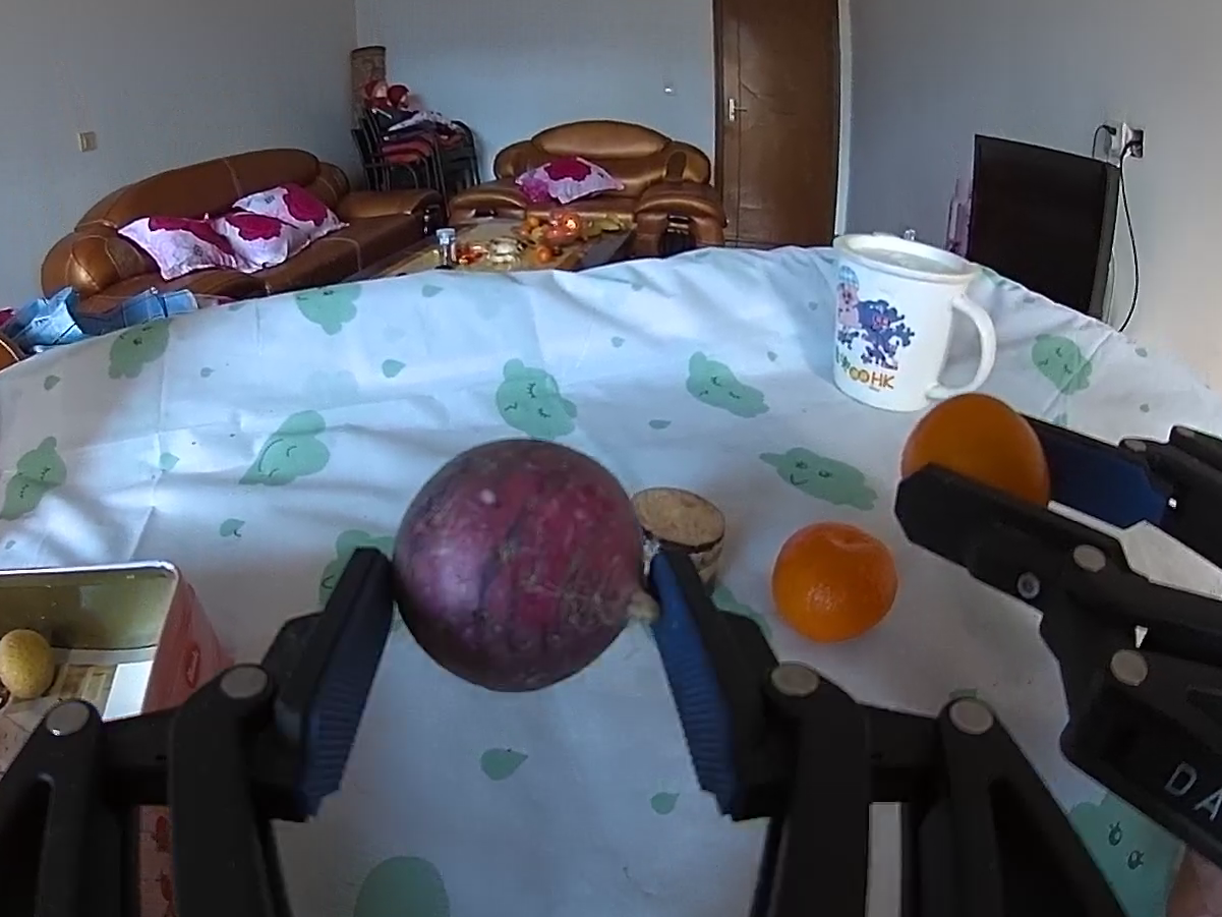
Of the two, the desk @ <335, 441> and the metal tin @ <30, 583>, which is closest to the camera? The metal tin
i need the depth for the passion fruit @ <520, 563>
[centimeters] Approx. 10.2 cm
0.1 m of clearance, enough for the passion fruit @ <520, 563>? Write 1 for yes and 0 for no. 1
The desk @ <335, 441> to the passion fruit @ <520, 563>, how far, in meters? Approx. 0.252 m
